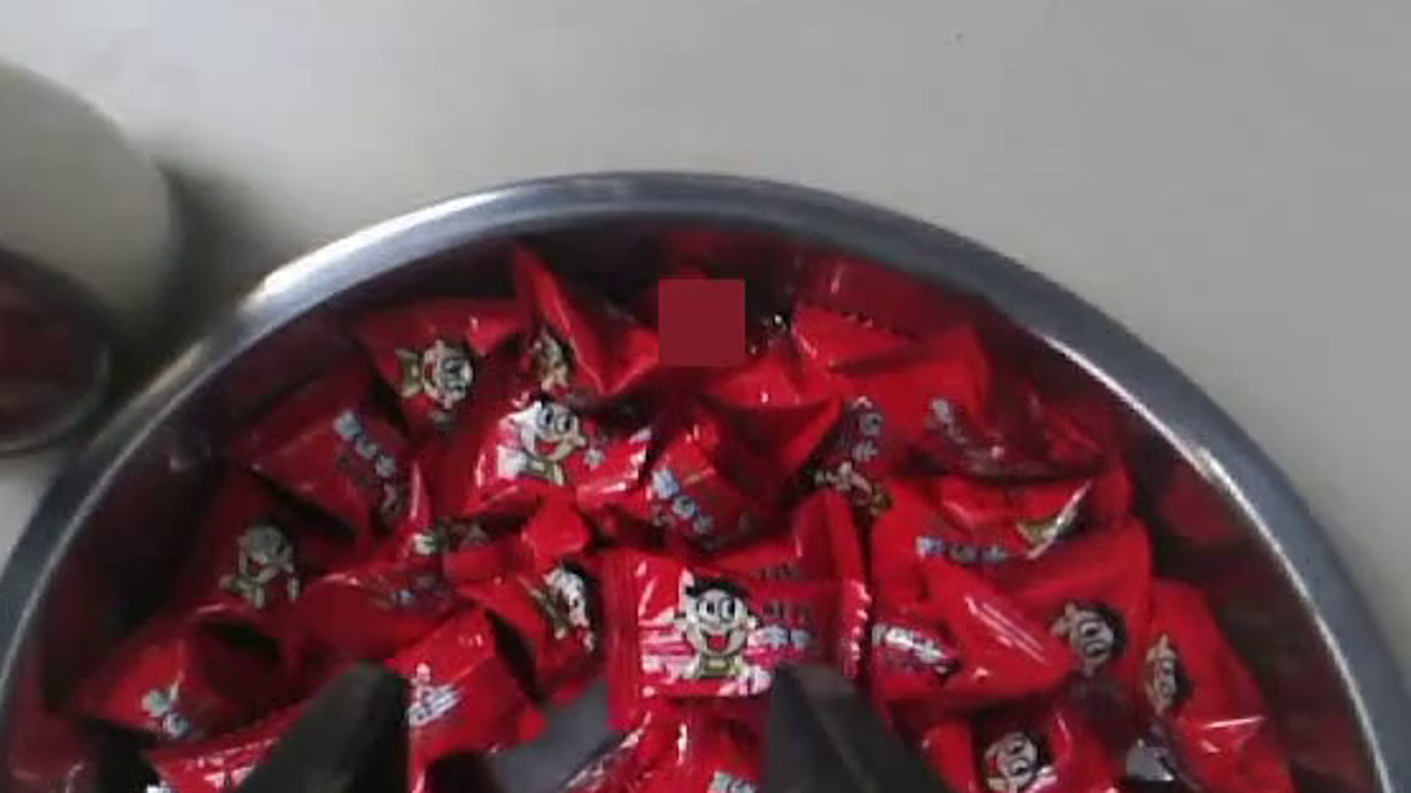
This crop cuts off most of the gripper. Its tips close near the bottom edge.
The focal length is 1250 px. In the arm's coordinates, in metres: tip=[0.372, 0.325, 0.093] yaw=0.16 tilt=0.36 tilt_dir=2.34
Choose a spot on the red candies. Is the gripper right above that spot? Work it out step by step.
Red candies: at (713, 613)
Going straight down, the gripper lands at: (685, 595)
Error right in the picture ≈ 0.005 m
Error up in the picture ≈ -0.003 m
Picture right, in the arm's axes = (cos(yaw), sin(yaw)) = (cos(0.16), sin(0.16)) = (0.987, 0.159)
Picture up, in the arm's axes = (-sin(yaw), cos(yaw)) = (-0.159, 0.987)
Move = error right × picture right + error up × picture up = 0.005 × (0.987, 0.159) + (-0.003) × (-0.159, 0.987) = (0.005, -0.002) m
Target = tip + move = (0.372, 0.325) + (0.005, -0.002) = (0.377, 0.323) m
Distance to move = √(0.005² + (-0.002)²) = 0.005 m
Lined up (within 0.02 m)? 0.005 < 0.02, so yes
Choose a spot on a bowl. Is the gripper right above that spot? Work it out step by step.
Bowl: at (1285, 555)
Going straight down, the gripper lands at: (685, 595)
Error right in the picture ≈ 0.086 m
Error up in the picture ≈ 0.010 m
Picture right, in the arm's axes = (cos(yaw), sin(yaw)) = (cos(0.16), sin(0.16)) = (0.987, 0.159)
Picture up, in the arm's axes = (-sin(yaw), cos(yaw)) = (-0.159, 0.987)
Move = error right × picture right + error up × picture up = 0.086 × (0.987, 0.159) + 0.010 × (-0.159, 0.987) = (0.083, 0.024) m
Target = tip + move = (0.372, 0.325) + (0.083, 0.024) = (0.455, 0.349) m
Distance to move = √(0.083² + 0.024²) = 0.086 m
Lined up (within 0.02 m)? 0.086 ≥ 0.02, so no
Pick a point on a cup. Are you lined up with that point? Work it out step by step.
Cup: at (29, 199)
Going straight down, the gripper lands at: (685, 595)
Error right in the picture ≈ -0.090 m
Error up in the picture ≈ 0.058 m
Picture right, in the arm's axes = (cos(yaw), sin(yaw)) = (cos(0.16), sin(0.16)) = (0.987, 0.159)
Picture up, in the arm's axes = (-sin(yaw), cos(yaw)) = (-0.159, 0.987)
Move = error right × picture right + error up × picture up = -0.090 × (0.987, 0.159) + 0.058 × (-0.159, 0.987) = (-0.098, 0.043) m
Target = tip + move = (0.372, 0.325) + (-0.098, 0.043) = (0.274, 0.368) m
Distance to move = √((-0.098)² + 0.043²) = 0.107 m
Lined up (within 0.02 m)? 0.107 ≥ 0.02, so no
